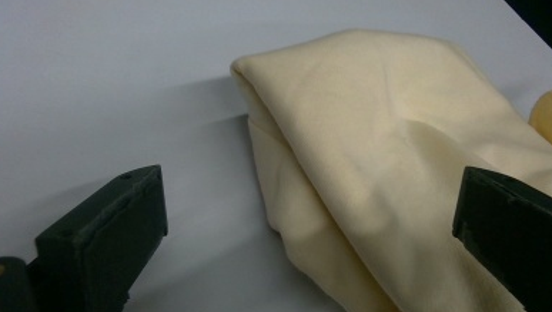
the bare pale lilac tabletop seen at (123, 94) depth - 13 cm
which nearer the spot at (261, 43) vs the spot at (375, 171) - the spot at (375, 171)
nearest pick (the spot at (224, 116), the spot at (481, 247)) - the spot at (481, 247)
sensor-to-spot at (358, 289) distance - 10 cm
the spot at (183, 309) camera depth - 10 cm
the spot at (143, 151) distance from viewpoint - 12 cm
